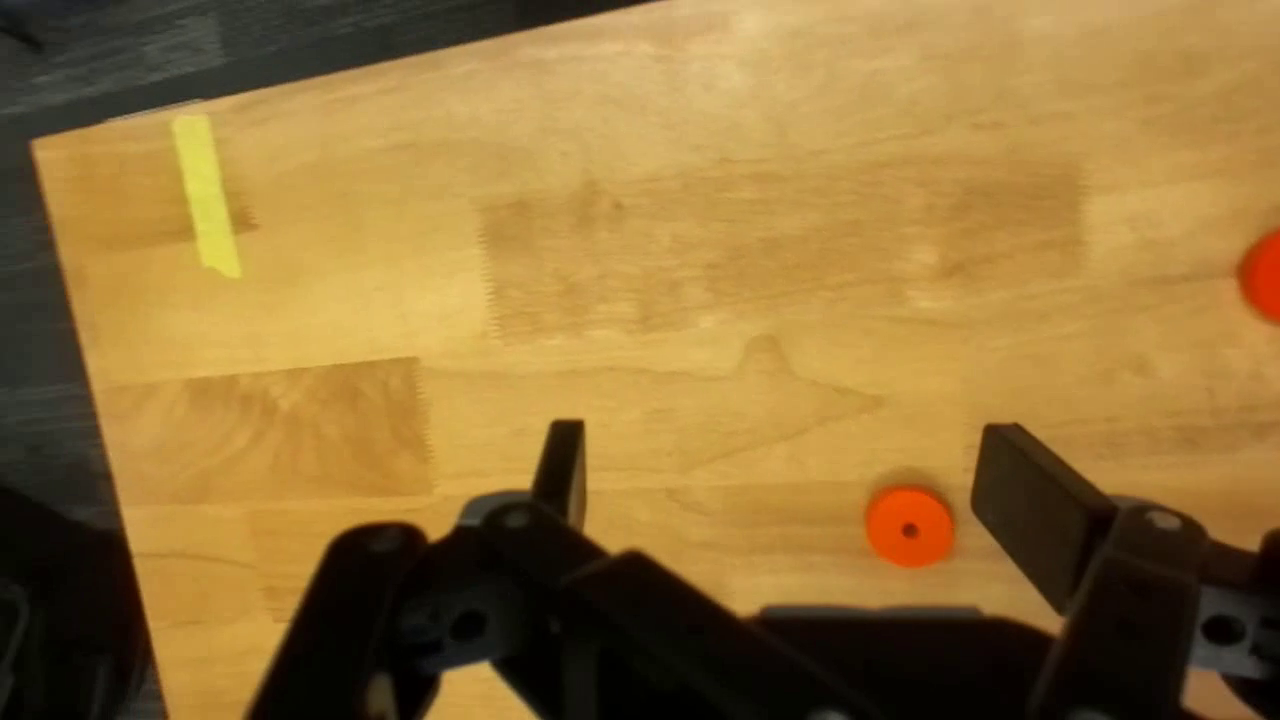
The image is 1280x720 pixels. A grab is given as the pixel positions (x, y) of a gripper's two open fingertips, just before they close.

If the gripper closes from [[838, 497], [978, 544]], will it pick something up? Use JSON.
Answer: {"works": true}

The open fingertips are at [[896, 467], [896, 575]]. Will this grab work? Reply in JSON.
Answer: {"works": true}

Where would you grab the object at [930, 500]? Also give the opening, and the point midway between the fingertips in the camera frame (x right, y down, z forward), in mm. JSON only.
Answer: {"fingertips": [[844, 533], [976, 510]], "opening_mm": 58, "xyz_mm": [120, 72, 333]}

